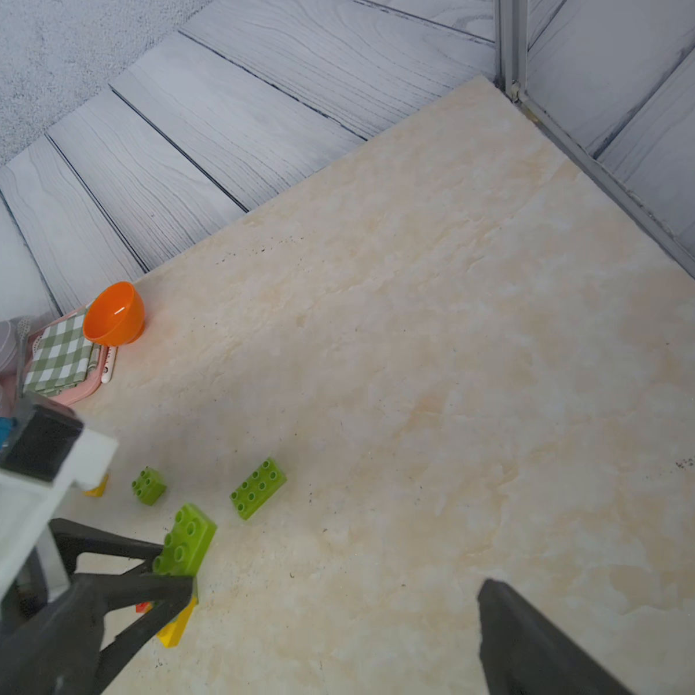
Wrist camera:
If a divider were set up midway between the small lime brick located at (x=149, y=486) and the long studded lime brick located at (x=265, y=481), which compartment would the long studded lime brick located at (x=265, y=481) end up in, from the camera's view: left or right?
Right
Should I tell a person facing the camera to turn to their left from the long studded lime brick located at (x=265, y=481) to find the small lime brick located at (x=149, y=486)?
No
